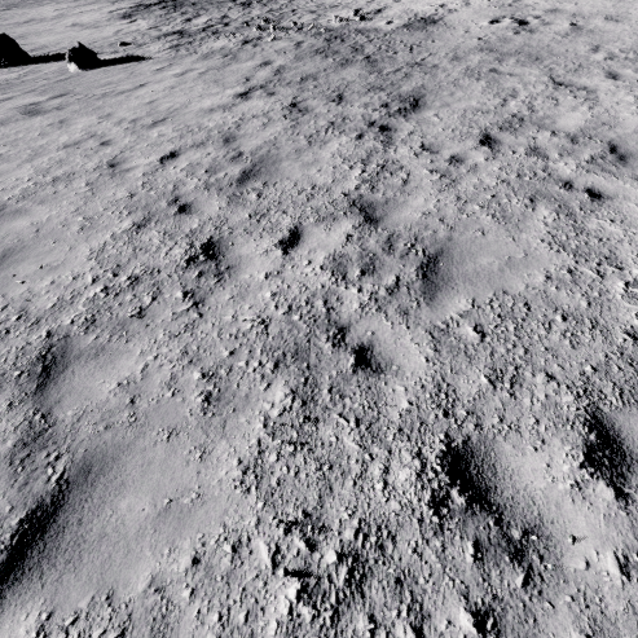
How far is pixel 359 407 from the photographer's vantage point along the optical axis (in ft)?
11.4

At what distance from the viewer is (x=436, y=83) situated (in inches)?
381

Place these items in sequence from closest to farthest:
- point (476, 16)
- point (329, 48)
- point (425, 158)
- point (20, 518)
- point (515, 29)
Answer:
point (20, 518), point (425, 158), point (515, 29), point (329, 48), point (476, 16)

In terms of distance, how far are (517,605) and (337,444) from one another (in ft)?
5.06

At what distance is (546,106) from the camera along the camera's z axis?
7.71 metres

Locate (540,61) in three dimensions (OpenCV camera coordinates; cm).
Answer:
(545, -631, 983)

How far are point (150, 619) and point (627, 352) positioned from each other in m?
4.12

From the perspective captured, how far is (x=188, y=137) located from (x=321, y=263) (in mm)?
5522

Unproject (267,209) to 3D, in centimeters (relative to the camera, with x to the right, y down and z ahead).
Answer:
(-73, -160, 615)

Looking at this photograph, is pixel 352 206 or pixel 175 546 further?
pixel 352 206

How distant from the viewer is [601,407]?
3083 millimetres

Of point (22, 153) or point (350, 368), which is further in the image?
point (22, 153)

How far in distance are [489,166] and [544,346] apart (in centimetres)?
379

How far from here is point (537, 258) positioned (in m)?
4.51

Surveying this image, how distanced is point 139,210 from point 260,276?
284cm

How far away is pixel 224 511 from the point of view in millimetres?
3019

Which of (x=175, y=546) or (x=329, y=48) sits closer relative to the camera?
(x=175, y=546)

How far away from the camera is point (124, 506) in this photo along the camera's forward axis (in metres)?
3.16

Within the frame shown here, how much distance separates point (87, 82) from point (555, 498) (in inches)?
690

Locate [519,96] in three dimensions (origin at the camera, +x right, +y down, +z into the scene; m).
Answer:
(4.18, -4.61, 8.33)

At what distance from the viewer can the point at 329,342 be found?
4.05 meters

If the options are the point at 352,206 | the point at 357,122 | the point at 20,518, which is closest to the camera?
the point at 20,518

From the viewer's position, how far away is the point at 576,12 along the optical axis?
510 inches
